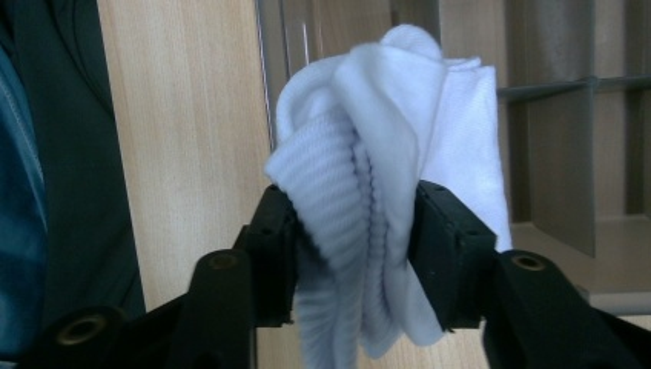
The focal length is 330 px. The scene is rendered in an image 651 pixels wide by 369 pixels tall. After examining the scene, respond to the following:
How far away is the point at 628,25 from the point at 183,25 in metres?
0.248

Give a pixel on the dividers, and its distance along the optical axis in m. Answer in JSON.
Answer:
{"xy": [561, 88], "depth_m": 0.148}

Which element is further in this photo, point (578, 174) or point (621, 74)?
point (621, 74)

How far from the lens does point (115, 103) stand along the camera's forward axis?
0.688ft

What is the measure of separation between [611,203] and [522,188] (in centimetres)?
4.8

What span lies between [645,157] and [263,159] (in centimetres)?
21.4

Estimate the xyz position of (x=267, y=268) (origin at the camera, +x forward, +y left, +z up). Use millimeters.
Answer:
(74, 13, -19)

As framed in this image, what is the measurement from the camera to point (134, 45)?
0.670 ft

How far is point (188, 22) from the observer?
20.0 cm

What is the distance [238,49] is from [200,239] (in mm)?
121

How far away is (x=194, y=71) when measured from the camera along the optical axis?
0.203 meters

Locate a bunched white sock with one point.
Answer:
(384,185)

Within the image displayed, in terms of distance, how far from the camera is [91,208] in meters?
0.274

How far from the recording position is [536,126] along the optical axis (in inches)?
7.08

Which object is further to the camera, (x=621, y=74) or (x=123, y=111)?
(x=123, y=111)

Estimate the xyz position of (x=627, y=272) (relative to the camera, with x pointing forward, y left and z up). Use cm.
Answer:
(12.7, -11.6, -3.4)

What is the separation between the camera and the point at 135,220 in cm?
21.7

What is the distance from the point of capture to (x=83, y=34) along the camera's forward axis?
252 mm

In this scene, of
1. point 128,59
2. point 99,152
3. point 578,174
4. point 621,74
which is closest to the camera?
point 578,174
